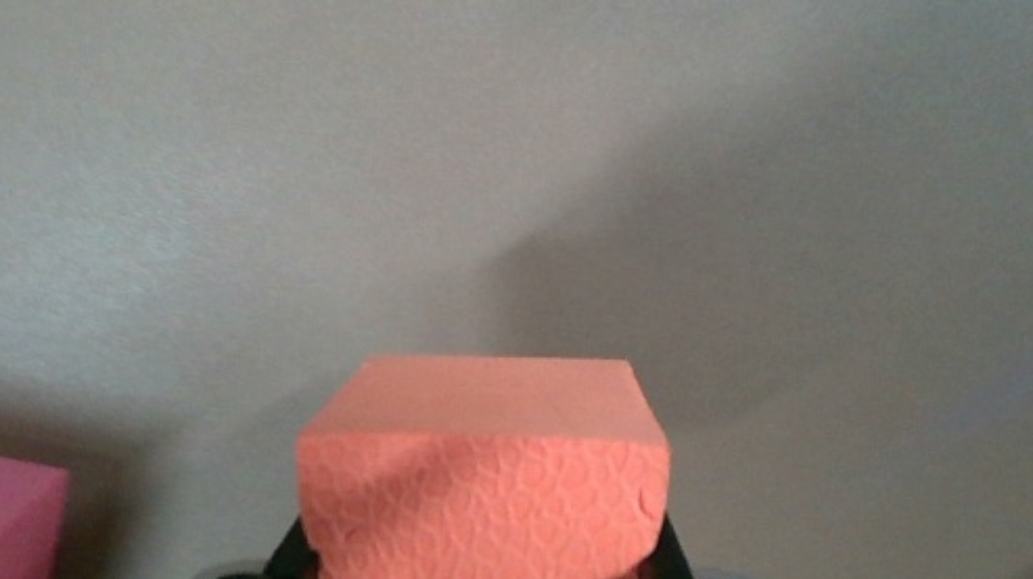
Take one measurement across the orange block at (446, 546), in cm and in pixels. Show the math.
True span ≈ 5.3 cm
Edges: (314, 546), (653, 546)
Span in pixels = 653 - 314 = 339 px
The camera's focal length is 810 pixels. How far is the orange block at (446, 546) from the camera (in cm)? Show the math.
Depth = focal length · true span / span in pixels = 810 · 5.3 / 339 = 12.7 cm
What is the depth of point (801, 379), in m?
0.249
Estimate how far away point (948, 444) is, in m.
0.256
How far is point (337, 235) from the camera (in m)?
0.232
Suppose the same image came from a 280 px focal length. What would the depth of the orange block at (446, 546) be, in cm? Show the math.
Depth = focal length · true span / span in pixels = 280 · 5.3 / 339 = 4.4 cm
